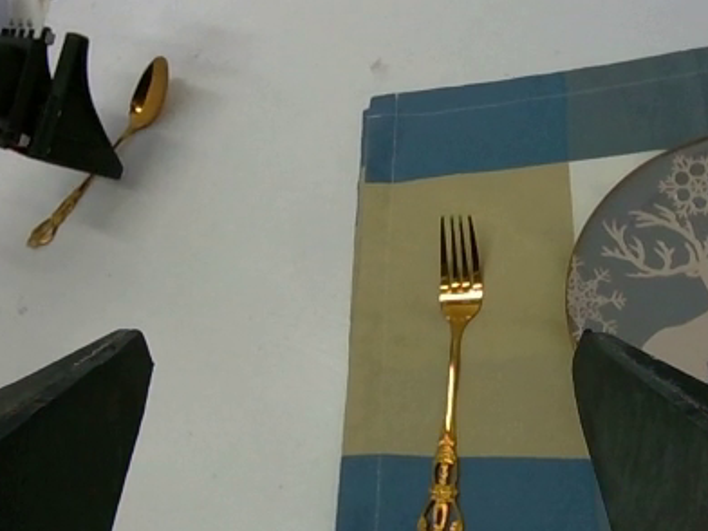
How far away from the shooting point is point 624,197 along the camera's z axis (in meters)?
0.428

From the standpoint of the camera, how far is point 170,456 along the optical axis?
18.78 inches

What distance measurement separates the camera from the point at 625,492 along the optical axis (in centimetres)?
11.9

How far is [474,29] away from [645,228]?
224 millimetres

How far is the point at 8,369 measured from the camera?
0.565m

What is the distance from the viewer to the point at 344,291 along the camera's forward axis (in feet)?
1.597

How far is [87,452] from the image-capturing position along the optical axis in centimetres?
11.8

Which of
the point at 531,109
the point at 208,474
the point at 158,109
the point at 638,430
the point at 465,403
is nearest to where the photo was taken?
the point at 638,430

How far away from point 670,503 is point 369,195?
0.422m

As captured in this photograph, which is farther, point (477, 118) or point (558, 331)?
point (477, 118)

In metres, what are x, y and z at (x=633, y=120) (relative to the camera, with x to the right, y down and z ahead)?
(0.184, -0.096, 0.465)

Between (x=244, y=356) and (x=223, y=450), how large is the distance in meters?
0.064

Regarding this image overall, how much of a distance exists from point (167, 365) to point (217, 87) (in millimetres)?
256

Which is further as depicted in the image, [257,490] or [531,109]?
[531,109]

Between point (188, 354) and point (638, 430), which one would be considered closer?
point (638, 430)

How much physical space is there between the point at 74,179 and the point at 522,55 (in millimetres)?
402

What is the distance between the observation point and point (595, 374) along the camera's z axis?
0.134 m

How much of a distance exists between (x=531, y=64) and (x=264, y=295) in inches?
10.12

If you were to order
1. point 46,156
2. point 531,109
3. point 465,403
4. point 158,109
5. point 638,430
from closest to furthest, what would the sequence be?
point 638,430 < point 465,403 < point 531,109 < point 46,156 < point 158,109

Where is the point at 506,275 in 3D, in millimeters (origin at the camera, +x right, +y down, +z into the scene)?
(96, 6, 448)

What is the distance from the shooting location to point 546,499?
1.251 ft

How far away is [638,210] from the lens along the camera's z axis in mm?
424

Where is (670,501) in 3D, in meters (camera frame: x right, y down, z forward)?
(0.045, 0.033, 0.101)
